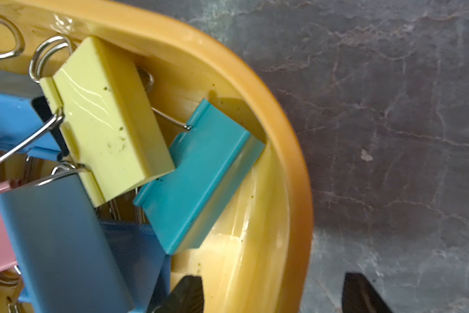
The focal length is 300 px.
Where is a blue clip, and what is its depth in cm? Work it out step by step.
Position in the image: (216, 151)
Edge pixels: (157, 236), (234, 121)
Size in the image = sqrt((234 - 157)^2 + (236 - 121)^2) = 138 px
True size ≈ 5.0 cm
Depth = focal length * true size / size in the image = 300 * 5.0 / 138 = 10.9 cm
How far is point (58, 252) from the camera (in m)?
0.098
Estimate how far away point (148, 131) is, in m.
0.111
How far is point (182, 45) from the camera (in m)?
0.071
